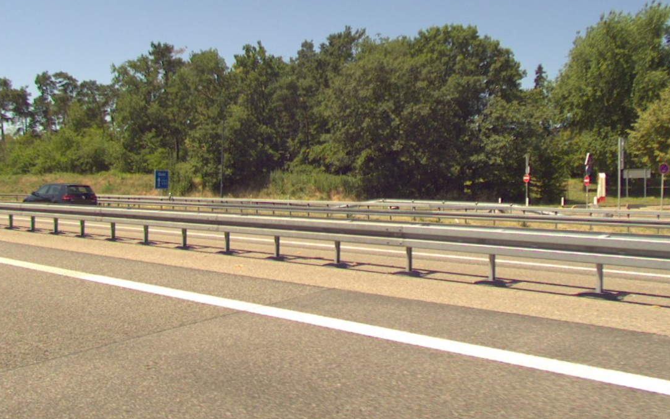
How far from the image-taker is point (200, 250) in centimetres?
1196

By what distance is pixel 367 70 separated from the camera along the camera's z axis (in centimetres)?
5062

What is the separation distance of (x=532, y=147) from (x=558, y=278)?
42.9m

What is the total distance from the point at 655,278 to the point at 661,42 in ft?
198

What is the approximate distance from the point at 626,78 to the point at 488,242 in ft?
200

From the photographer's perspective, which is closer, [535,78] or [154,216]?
[154,216]

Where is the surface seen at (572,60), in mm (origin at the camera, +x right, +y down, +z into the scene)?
(25672, -15737, 68035)

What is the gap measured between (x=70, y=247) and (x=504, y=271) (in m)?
8.31

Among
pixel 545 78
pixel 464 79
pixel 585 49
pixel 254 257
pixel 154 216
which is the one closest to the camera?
pixel 254 257

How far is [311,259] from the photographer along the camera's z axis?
1077cm

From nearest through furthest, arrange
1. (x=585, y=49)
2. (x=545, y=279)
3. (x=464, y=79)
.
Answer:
(x=545, y=279) < (x=464, y=79) < (x=585, y=49)

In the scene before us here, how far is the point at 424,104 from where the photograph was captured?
48814 mm

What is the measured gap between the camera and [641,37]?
62.3 metres

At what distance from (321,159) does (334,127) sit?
9755mm

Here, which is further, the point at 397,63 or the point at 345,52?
the point at 345,52

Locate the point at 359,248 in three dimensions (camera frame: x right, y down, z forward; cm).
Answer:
(50, 80, 1318)

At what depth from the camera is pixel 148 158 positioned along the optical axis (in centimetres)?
6893

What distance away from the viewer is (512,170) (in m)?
52.5

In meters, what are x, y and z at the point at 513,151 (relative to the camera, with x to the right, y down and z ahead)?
(13.86, -4.44, 48.90)

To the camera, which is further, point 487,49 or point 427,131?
point 427,131

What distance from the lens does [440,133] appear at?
55.7 meters

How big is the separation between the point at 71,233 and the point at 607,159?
2314 inches

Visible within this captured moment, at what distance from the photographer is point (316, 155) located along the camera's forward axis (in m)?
64.9
